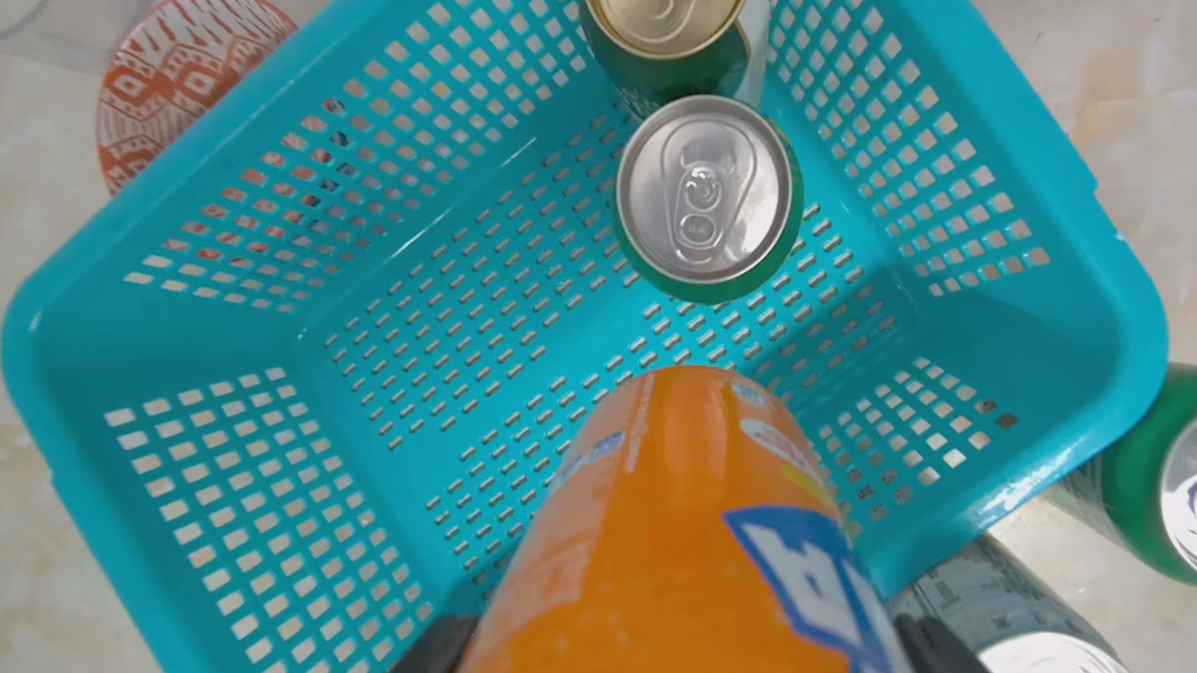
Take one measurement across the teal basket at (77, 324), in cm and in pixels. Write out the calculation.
True span: about 35.2 cm
Edges: (127, 607), (980, 17)
Span in the image = sqrt((980 - 127)^2 + (607 - 17)^2) = 1037 px
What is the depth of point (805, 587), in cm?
6.9
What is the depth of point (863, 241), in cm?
28.3
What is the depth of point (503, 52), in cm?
25.4
